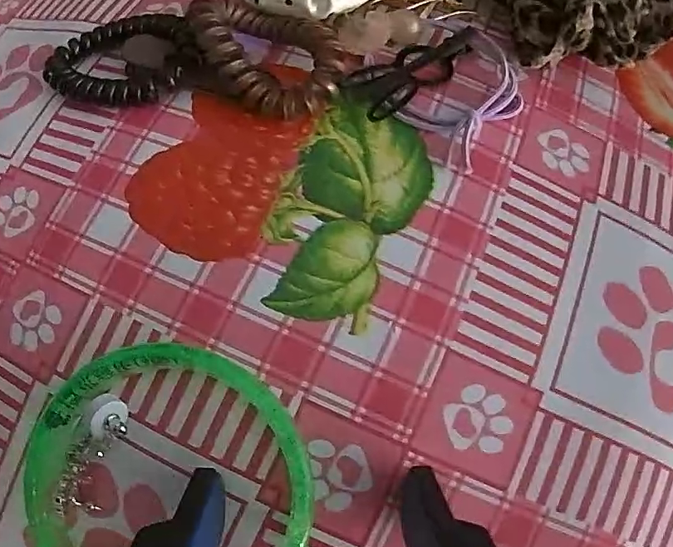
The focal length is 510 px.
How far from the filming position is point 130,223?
0.146 m

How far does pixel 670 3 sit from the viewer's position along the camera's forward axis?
157 mm

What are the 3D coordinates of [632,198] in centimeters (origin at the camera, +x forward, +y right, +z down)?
(15.3, 10.1, -2.9)

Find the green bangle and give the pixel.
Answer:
(165, 461)

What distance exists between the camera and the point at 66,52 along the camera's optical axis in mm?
160

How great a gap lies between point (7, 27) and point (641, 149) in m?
0.271

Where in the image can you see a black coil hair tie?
(115,65)

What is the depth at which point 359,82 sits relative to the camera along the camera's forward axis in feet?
0.523

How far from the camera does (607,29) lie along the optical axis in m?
0.146

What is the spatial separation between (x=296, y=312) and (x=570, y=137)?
0.112 metres

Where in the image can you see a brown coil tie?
(257, 62)

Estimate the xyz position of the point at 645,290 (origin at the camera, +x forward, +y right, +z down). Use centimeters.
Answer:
(14.1, 9.8, 0.2)

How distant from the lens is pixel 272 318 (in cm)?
13.6

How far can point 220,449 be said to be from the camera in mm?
124

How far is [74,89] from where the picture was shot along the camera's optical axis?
0.157m

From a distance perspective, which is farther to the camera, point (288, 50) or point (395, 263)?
point (288, 50)

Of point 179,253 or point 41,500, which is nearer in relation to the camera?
point 41,500

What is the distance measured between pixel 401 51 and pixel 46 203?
129 millimetres

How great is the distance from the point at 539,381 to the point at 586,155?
0.268ft

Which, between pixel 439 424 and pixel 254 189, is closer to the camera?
pixel 439 424
